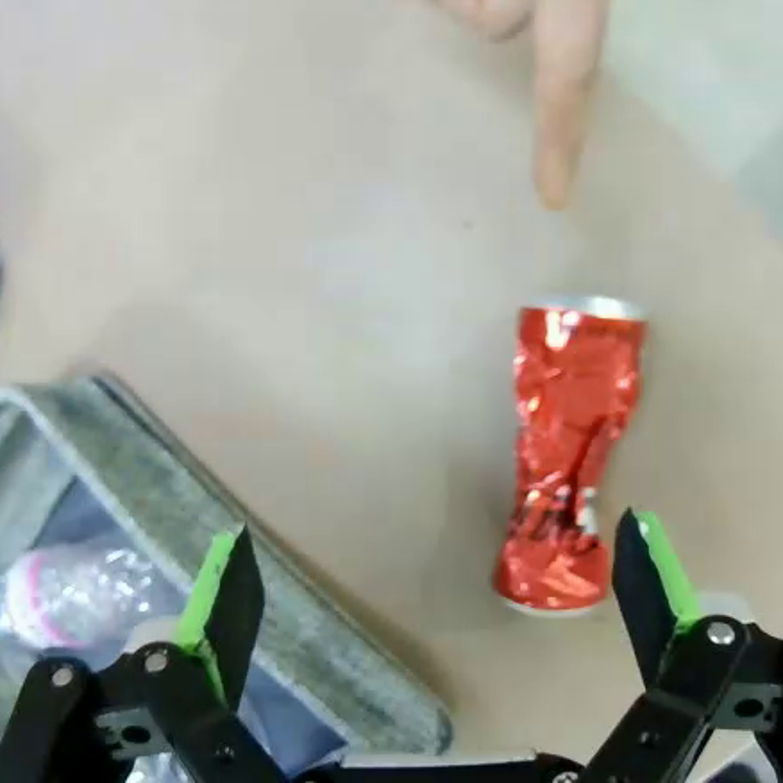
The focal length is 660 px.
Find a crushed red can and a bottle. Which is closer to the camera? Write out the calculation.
Crushed red can: at (581, 344), depth ≈ 23.9 cm
Bottle: at (68, 596), depth ≈ 28.1 cm
Compare the depths: 23.9 < 28.1
Closer: crushed red can
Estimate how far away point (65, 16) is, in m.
0.316
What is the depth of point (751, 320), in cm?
27.1
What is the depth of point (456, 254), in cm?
29.0
